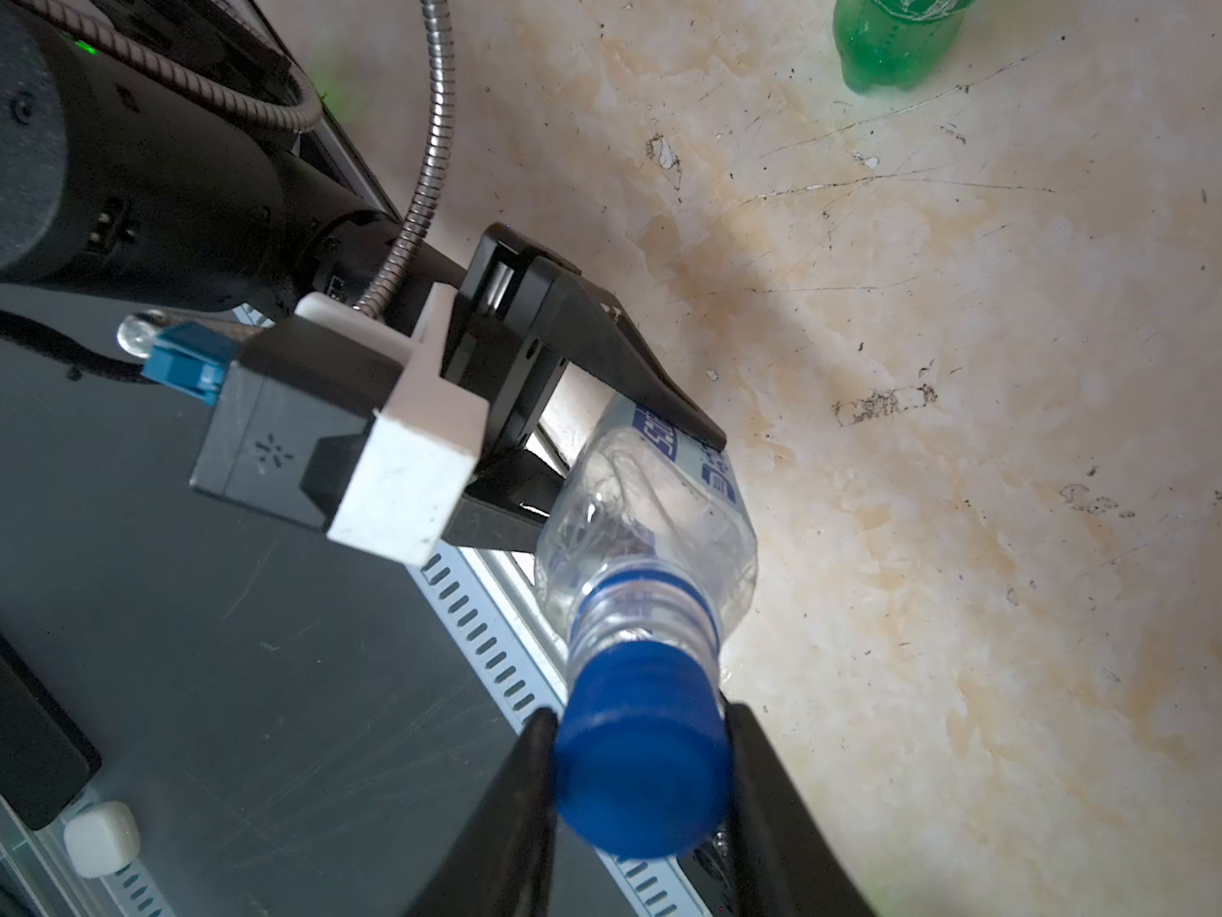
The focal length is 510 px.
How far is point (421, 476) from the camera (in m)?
0.114
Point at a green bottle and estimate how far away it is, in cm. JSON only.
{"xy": [894, 36], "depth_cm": 23.9}
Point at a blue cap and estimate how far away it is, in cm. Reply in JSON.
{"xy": [640, 737], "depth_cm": 7.5}
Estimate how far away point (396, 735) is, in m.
0.368
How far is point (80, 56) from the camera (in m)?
0.111
